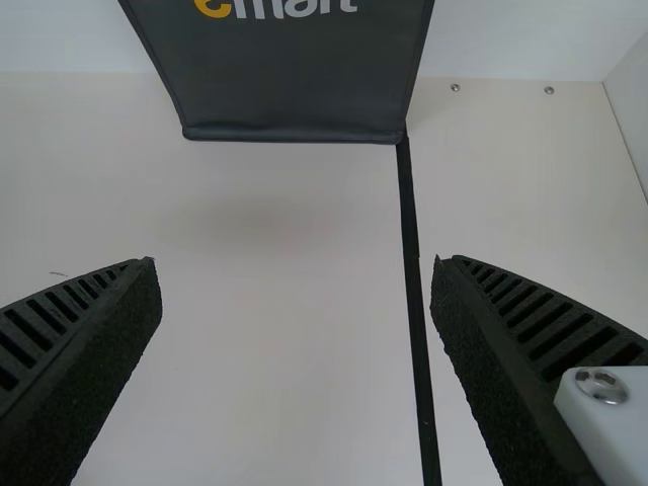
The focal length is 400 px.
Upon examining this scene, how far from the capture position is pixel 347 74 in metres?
0.45

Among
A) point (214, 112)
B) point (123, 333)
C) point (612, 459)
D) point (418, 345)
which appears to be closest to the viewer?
point (612, 459)

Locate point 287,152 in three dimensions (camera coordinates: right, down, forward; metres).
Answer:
(-0.051, -0.121, 0.533)

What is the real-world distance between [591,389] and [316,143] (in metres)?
0.51

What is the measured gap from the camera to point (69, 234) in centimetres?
48.0

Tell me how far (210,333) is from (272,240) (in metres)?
0.13

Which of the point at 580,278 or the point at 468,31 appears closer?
the point at 580,278

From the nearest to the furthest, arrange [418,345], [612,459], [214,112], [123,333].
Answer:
[612,459]
[123,333]
[418,345]
[214,112]

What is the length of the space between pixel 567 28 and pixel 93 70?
670 millimetres

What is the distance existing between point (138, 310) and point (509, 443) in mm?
88

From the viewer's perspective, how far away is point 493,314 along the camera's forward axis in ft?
0.28

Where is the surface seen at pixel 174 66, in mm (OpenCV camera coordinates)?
(-166, -195, 436)

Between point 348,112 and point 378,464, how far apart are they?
0.40m

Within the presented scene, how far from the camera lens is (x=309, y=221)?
49.0cm

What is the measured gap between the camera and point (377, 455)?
384mm

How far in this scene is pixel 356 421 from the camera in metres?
0.40

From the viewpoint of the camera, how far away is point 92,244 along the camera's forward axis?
47.4 centimetres

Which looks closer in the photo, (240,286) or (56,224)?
(240,286)

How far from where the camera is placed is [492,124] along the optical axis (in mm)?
557

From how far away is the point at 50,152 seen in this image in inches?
20.87

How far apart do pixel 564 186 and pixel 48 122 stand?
71.0 cm

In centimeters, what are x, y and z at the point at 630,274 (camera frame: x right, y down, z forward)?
(36.1, 3.8, 46.5)

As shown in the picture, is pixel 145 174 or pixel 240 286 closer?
pixel 240 286
